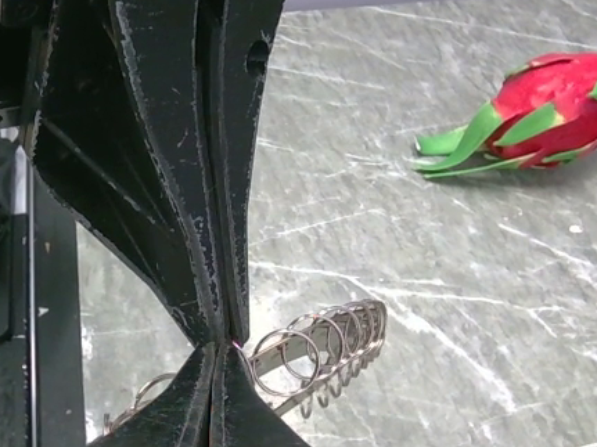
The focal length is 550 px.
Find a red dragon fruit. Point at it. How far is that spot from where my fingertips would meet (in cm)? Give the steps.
Where the fingertips would meet: pixel (215, 357), depth ≈ 14.9 cm
Red dragon fruit: pixel (564, 101), depth ≈ 43.7 cm
Forward = object depth - fingertip depth = 43.7 - 14.9 = 28.8 cm
Right of the fingertips ≈ 27.3 cm
Down from the fingertips ≈ -17.1 cm
Distance = sqrt(forward^2 + right^2 + down^2) = sqrt(28.8^2 + 27.3^2 + (-17.1)^2) = 43.2 cm
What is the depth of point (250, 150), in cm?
14.0
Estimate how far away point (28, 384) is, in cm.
39.9
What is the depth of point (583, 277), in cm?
45.6
